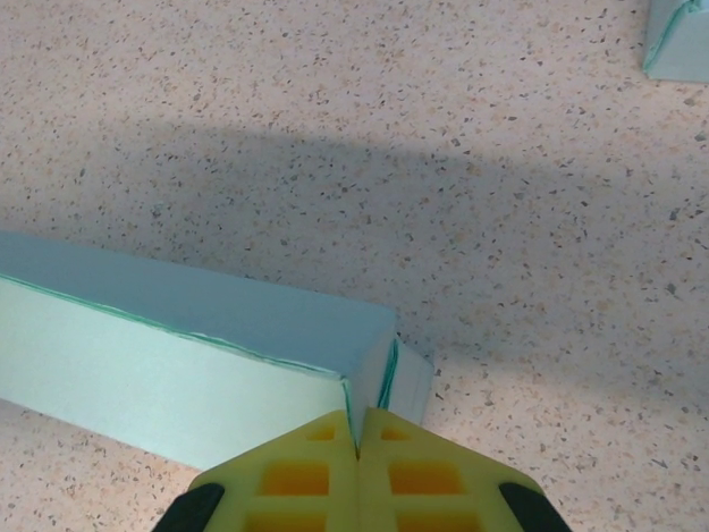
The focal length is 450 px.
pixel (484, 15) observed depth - 23 cm
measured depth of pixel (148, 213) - 25 cm
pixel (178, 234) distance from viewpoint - 24 cm
